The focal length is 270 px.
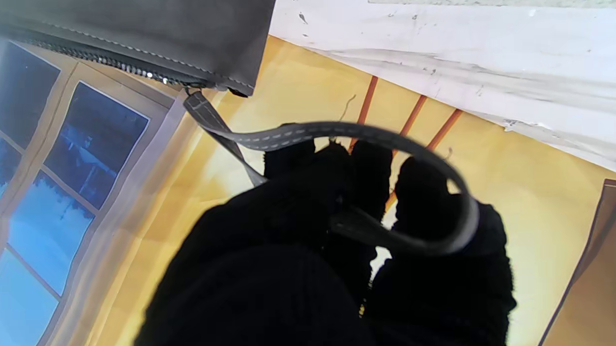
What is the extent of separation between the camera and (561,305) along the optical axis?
1.230ft

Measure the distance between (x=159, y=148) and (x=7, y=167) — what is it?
17.65 inches

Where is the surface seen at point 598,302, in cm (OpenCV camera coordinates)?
(40.7, 18.2, 36.8)

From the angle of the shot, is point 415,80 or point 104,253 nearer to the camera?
point 415,80

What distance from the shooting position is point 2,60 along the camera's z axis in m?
0.689

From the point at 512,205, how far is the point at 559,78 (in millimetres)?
210

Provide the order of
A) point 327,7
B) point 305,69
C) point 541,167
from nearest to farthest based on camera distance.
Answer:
point 327,7
point 541,167
point 305,69

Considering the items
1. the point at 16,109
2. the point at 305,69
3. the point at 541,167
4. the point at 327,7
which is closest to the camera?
the point at 327,7

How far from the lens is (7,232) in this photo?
0.614 metres

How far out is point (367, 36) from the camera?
36.7 centimetres

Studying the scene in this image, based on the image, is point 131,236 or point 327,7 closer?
point 327,7

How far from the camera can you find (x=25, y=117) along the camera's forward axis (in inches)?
25.39

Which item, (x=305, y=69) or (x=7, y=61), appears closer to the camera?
(x=305, y=69)

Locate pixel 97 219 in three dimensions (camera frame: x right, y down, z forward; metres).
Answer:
(-0.422, 0.095, 0.544)

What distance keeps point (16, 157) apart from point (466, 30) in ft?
3.060

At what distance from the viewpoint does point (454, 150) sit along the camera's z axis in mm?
439

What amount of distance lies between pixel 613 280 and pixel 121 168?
2.759 ft

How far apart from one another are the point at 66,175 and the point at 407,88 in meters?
0.723

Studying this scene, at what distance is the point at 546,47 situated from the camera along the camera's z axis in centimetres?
23.4

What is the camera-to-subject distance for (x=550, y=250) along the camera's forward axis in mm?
388

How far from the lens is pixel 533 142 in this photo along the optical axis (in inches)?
16.47

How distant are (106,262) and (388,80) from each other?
630mm

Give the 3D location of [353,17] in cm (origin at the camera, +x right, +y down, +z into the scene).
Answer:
(5.6, -19.4, 33.7)
